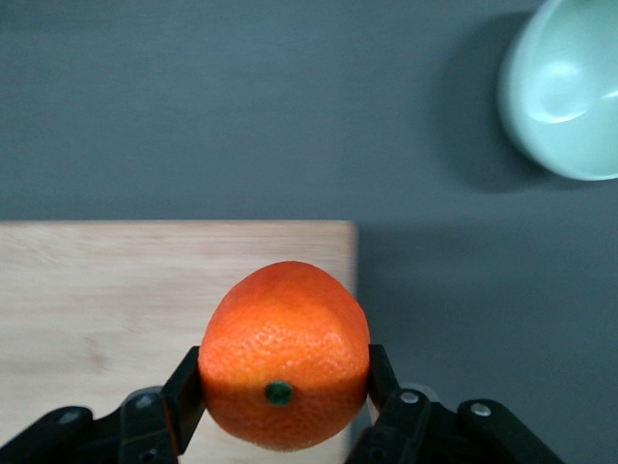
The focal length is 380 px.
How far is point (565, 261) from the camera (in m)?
0.328
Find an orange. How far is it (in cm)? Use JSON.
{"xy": [284, 357], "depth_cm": 12.4}
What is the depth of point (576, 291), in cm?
33.6
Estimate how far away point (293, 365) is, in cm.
12.4
